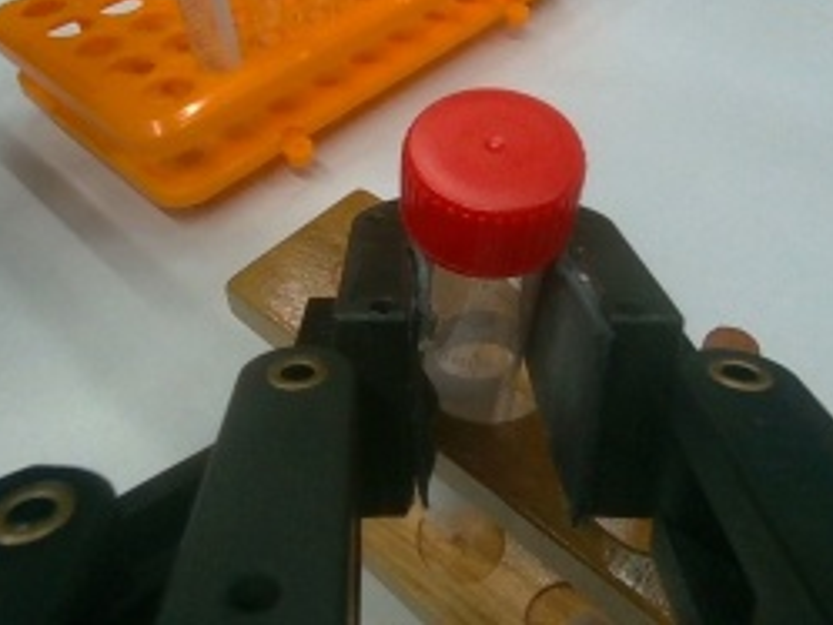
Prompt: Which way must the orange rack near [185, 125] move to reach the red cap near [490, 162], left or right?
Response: right

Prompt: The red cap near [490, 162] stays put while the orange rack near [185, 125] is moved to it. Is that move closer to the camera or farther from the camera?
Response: closer

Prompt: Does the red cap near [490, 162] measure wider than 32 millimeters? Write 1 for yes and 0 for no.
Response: 0

